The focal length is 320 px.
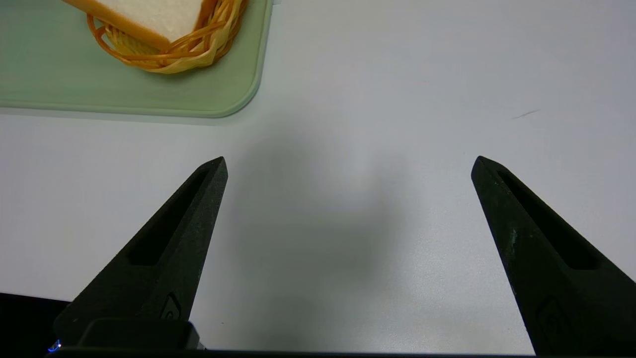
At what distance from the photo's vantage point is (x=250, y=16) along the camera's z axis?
0.861ft

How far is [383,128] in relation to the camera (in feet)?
0.761

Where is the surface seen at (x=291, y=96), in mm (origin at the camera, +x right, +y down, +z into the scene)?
(-22, -64, 245)

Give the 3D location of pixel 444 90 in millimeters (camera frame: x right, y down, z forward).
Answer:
(90, -66, 234)

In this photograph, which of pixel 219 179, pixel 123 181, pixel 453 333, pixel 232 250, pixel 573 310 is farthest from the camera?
pixel 123 181

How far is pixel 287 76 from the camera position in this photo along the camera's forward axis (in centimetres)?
24.9

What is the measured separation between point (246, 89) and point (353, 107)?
83mm

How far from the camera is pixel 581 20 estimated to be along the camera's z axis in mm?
235

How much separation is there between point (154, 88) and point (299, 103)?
119mm

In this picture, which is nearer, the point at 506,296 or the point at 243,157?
the point at 506,296

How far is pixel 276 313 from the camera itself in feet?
0.690

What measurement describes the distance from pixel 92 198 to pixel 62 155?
0.048 meters

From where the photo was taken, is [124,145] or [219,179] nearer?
[219,179]

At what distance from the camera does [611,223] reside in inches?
7.95

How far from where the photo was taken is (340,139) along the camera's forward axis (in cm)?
23.3

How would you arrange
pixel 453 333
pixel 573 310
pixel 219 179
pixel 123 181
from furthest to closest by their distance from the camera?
1. pixel 123 181
2. pixel 453 333
3. pixel 219 179
4. pixel 573 310

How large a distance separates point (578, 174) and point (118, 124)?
1.108 feet

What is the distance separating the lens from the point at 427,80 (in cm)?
23.7

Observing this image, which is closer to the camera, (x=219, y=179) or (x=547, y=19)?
(x=219, y=179)

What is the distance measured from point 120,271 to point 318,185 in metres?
0.165

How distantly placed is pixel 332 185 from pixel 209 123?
107 mm

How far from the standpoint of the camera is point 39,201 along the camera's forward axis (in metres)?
0.248

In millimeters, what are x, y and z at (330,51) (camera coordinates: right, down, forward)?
(8, -101, 251)
